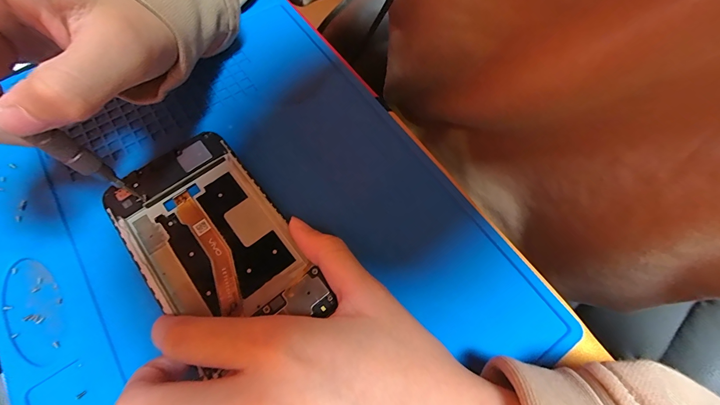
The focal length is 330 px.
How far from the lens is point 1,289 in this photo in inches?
6.38

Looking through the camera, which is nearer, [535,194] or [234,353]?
[234,353]

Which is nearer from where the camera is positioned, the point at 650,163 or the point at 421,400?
the point at 421,400

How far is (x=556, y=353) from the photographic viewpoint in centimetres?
15.4

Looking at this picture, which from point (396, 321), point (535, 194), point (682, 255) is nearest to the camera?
point (396, 321)

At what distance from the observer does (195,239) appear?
0.562 ft

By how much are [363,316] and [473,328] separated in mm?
65

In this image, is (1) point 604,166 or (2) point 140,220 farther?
(1) point 604,166

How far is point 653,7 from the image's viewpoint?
0.161 m

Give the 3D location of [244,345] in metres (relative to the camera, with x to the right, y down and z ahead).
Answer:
(-0.039, 0.049, 0.112)

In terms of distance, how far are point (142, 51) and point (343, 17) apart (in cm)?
43.2

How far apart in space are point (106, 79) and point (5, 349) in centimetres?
13.8

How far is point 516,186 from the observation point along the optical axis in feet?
1.071

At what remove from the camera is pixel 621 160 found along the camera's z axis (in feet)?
0.734

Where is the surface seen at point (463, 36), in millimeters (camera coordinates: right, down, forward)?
(85, -135, 267)

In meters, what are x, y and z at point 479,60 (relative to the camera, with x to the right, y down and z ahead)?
(0.099, -0.118, 0.271)

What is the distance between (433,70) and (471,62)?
4.7 centimetres

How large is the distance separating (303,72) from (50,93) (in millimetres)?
141

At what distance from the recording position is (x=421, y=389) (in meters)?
0.113

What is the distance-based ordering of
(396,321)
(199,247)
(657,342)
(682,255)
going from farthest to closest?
1. (657,342)
2. (682,255)
3. (199,247)
4. (396,321)

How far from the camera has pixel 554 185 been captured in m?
0.284

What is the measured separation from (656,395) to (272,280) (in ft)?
0.498

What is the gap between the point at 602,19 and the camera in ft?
0.606
